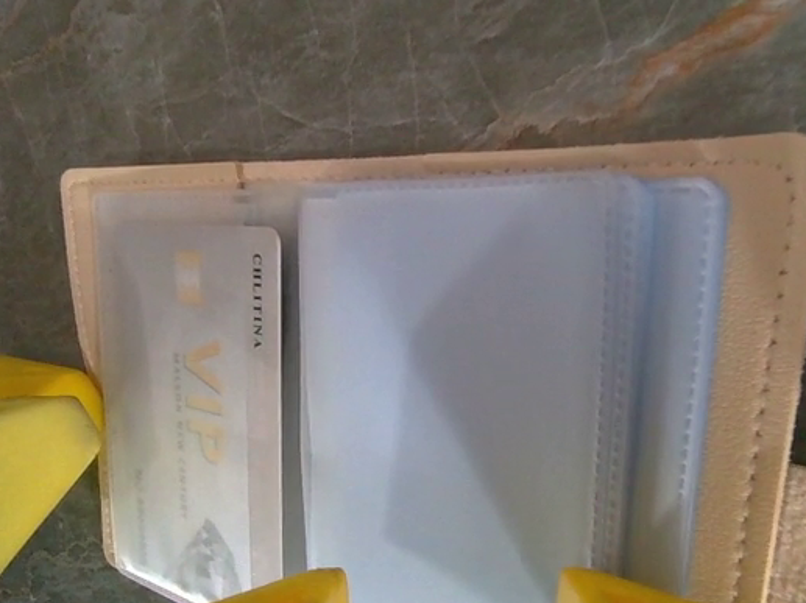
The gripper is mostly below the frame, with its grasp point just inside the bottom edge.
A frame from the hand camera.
How much do the fingers need to go left or right to get in line with the card at <197, 405>, in cm? -> 5.5 left
Give the along-axis distance from the fingertip plane to the card at <197, 405>. (Unit: cm) Just the number. -> 4.4
In the gripper frame, how far must I translate up or down so I'm aligned with the card at <197, 405>, in cm? -> 0.9 up
